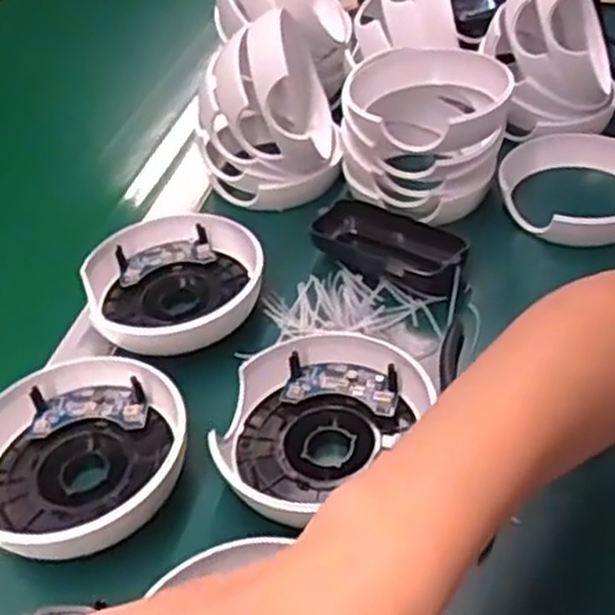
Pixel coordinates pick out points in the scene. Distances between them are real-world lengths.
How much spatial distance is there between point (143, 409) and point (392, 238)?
222mm

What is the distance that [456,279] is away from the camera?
523 millimetres

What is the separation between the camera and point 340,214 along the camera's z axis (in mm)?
588

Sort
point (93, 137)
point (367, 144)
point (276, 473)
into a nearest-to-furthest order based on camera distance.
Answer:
point (276, 473)
point (367, 144)
point (93, 137)

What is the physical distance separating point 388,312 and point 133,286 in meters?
0.172

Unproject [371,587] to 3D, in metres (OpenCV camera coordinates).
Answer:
(0.018, 0.076, 0.221)

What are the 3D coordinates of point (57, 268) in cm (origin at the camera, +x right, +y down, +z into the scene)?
(-33.8, -5.5, 110.6)

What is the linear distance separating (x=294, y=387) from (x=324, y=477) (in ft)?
0.183

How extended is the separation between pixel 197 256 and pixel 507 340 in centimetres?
27.8

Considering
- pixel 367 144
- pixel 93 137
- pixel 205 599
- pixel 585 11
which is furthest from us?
pixel 93 137

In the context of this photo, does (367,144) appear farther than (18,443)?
Yes

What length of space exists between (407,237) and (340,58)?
0.699 ft

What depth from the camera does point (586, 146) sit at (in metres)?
0.621

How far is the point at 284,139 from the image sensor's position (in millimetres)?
577

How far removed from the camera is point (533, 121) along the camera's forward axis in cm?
65.2

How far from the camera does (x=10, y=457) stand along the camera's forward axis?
459 millimetres

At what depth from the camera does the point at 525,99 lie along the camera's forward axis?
2.085ft

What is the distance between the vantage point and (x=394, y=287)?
541 mm

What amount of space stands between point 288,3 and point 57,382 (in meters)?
0.342

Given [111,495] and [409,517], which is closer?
[409,517]

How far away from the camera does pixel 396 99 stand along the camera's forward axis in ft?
2.132

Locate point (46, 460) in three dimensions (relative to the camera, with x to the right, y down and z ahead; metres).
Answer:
(-0.141, 0.083, 0.449)
